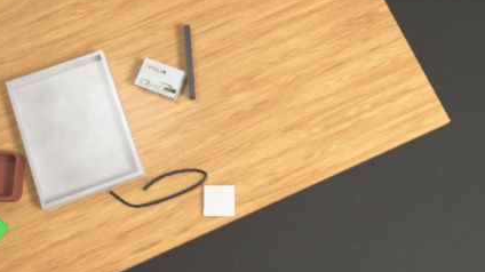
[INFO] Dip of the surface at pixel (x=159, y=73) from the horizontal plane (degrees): 2
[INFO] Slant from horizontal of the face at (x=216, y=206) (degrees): 0
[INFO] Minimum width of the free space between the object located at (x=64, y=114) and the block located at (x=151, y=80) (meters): 0.037
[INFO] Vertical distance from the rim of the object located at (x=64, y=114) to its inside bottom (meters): 0.019
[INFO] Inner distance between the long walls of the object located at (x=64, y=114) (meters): 0.184
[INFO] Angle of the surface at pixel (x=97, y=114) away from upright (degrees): 90
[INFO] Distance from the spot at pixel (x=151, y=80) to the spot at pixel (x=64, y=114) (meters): 0.185
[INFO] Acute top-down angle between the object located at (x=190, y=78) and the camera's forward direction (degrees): 4
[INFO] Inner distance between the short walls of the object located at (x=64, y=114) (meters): 0.251
